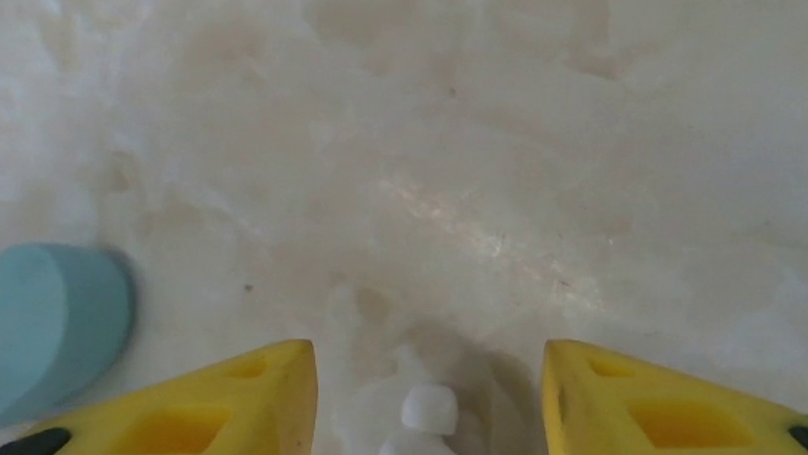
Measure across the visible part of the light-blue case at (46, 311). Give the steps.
True size ≈ 4.5 cm
Edge pixels: (46, 244), (46, 413)
Size in pixels = 413 - 244 = 169 px
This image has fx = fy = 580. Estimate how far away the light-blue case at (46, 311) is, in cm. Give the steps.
Distance from the camera = focal length × true size / size in pixels = 580 × 4.5 / 169 = 15.4 cm
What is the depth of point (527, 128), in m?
0.133
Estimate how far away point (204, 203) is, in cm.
16.3
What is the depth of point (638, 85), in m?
0.126
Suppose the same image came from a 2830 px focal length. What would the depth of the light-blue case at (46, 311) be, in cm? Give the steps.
Distance from the camera = focal length × true size / size in pixels = 2830 × 4.5 / 169 = 75.4 cm
